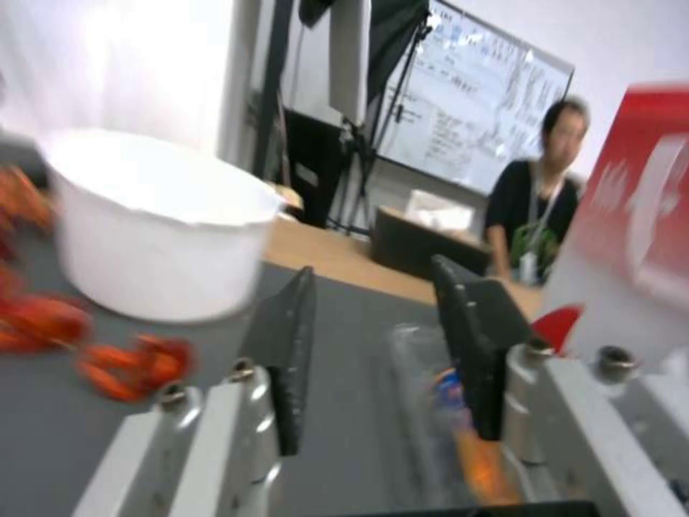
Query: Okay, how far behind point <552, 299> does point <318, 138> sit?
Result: 207.1cm.
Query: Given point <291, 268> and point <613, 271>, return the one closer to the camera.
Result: Point <613, 271>.
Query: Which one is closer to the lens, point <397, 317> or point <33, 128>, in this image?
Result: Point <397, 317>.
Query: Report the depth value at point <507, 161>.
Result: 273.5cm.
